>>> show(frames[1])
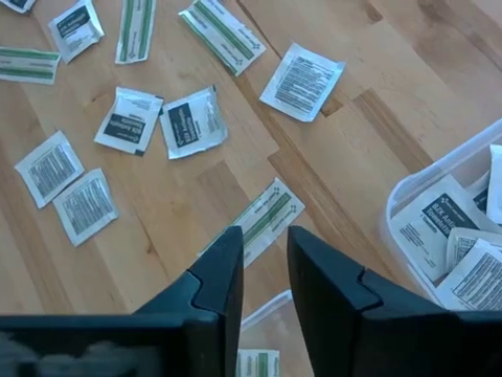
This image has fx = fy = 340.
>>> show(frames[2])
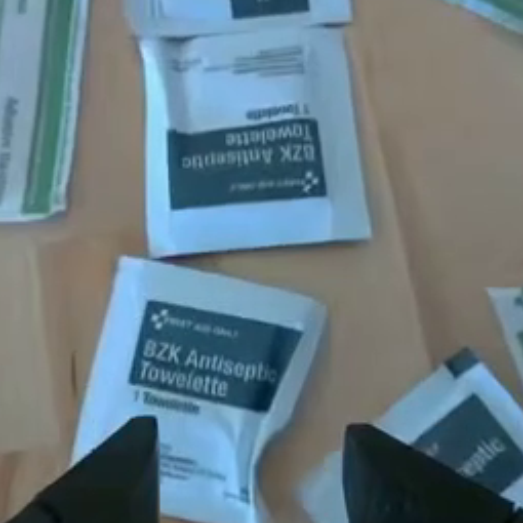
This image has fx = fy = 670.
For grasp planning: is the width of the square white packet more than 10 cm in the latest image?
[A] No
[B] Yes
[A] No

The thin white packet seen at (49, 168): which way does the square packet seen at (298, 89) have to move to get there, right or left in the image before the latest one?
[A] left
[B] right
[A] left

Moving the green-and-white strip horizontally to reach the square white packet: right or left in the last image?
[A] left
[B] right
[B] right

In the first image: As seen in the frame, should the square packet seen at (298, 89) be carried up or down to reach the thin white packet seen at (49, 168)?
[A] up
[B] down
[B] down

